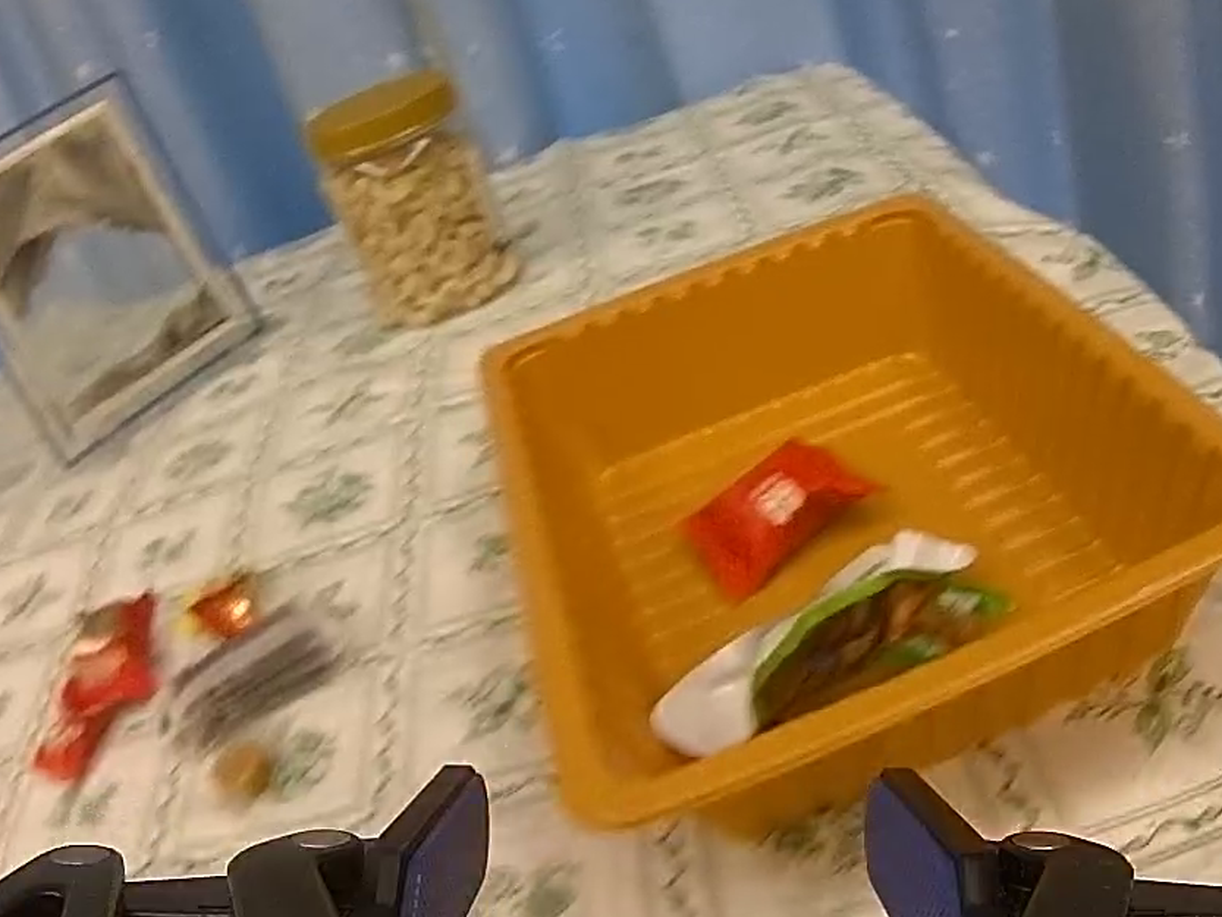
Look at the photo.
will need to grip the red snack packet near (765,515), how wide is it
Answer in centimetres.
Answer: 3.3 cm wide.
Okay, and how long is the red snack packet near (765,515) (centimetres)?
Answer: 6.3 cm.
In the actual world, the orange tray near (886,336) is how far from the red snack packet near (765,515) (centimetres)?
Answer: Roughly 13.5 cm.
